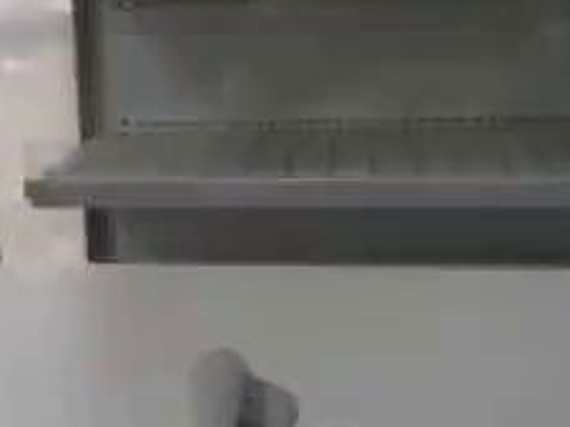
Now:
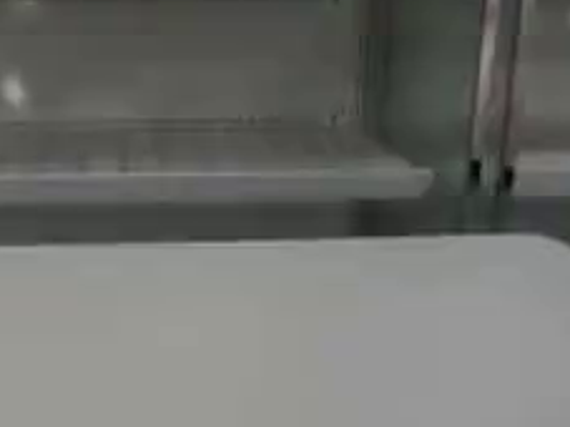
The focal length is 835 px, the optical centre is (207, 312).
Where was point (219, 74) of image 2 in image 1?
[474, 70]
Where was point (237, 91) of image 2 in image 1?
[492, 88]
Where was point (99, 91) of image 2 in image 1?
[345, 90]
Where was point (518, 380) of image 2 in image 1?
out of view
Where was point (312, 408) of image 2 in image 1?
out of view
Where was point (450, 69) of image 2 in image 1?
out of view
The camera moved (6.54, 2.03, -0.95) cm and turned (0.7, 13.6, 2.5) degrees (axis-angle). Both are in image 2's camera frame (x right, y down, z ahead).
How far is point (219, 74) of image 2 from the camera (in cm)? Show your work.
Match in image 1: (474, 70)
Lens distortion: small
With the camera's turn undone = (474, 70) rotated by (-0.7, -13.6, -2.5) degrees = (257, 85)
Disparity in x = 257 − 219 = 38 px
Pixels from centre = 257 − 207 = 50 px
Depth = (focal length × move right − pixels from centre × move ahead) ÷ disparity = (835 × 6.54 − 50 × (-0.95)) ÷ 38 = (5460.9 − (-47.5)) ÷ 38 = 5508.4 ÷ 38 = 145.0 cm
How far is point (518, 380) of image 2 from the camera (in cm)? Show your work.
Match in image 1: out of view, so can't triangulate
Estimated depth ≈ 38.3 cm
